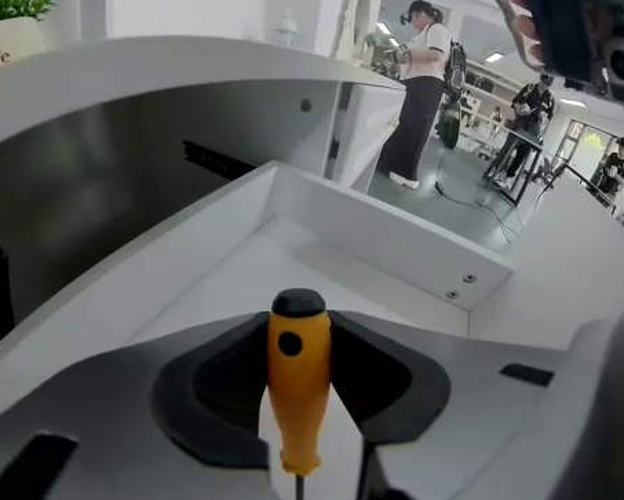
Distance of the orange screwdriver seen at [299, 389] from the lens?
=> 86 millimetres
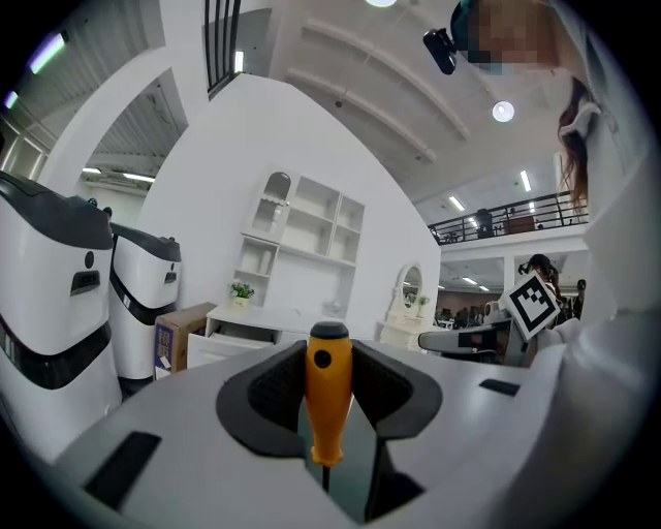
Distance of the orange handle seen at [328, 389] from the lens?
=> 83 millimetres
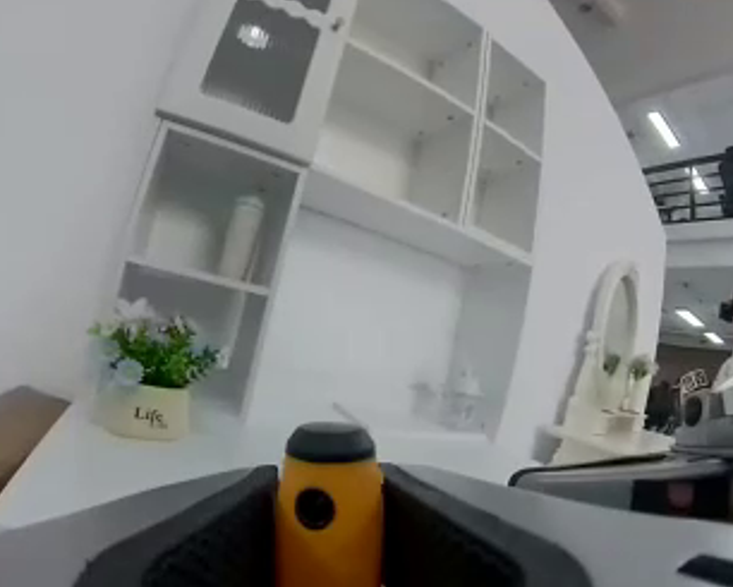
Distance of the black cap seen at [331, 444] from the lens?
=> 94 millimetres
